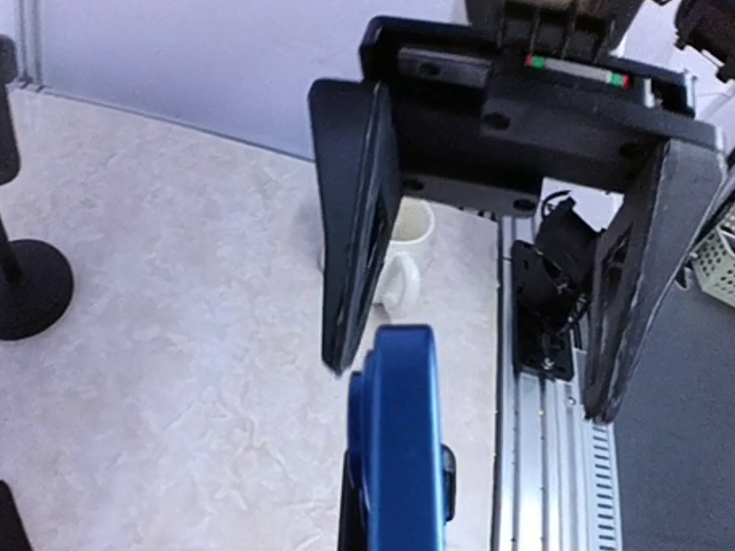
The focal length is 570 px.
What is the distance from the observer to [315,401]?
19.06 inches

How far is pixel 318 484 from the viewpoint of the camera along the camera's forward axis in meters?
0.433

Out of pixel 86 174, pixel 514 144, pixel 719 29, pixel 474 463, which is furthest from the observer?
pixel 86 174

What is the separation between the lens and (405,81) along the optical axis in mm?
170

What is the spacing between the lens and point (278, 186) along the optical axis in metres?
0.667

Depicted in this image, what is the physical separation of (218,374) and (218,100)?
0.445 metres

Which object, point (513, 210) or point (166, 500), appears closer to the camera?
point (513, 210)

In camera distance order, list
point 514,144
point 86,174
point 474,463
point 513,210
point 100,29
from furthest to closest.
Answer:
point 100,29, point 86,174, point 474,463, point 513,210, point 514,144

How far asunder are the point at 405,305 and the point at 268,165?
0.893 feet

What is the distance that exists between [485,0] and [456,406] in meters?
0.454

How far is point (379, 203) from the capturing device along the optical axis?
16.6 cm

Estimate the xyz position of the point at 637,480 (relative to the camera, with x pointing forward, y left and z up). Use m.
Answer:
(0.503, -0.272, -0.205)

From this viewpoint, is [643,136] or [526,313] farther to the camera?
[526,313]

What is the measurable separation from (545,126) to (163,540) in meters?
0.378

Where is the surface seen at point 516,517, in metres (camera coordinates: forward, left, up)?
(0.454, -0.129, -0.211)

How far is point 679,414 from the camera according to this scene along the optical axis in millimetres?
580

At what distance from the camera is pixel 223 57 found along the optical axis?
2.336 feet

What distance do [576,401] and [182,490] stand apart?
394mm

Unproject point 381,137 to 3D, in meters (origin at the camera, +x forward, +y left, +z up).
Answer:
(0.160, -0.004, 0.039)

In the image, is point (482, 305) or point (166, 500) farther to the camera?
point (482, 305)

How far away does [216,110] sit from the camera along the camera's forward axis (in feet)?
2.533

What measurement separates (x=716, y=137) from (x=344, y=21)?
599 mm

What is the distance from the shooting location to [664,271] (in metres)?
0.138
